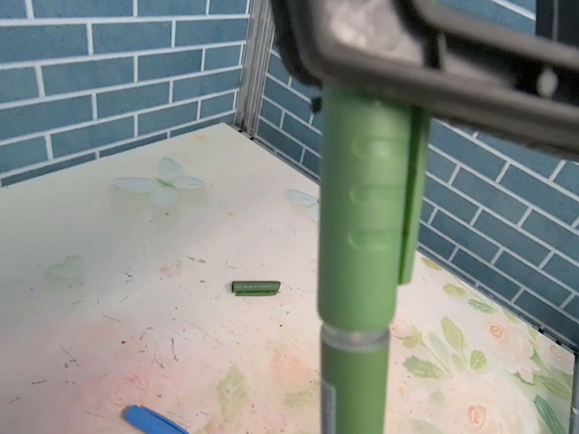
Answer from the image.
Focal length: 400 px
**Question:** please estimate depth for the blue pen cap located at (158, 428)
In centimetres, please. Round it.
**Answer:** 35 cm.

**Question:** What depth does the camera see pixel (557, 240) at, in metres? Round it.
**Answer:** 0.56 m.

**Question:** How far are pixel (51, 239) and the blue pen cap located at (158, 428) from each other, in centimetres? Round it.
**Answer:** 25 cm.

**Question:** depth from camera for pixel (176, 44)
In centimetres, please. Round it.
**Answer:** 63 cm.

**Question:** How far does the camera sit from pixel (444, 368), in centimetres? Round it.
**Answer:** 46 cm.

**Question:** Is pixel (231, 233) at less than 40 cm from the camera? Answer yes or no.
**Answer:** No.

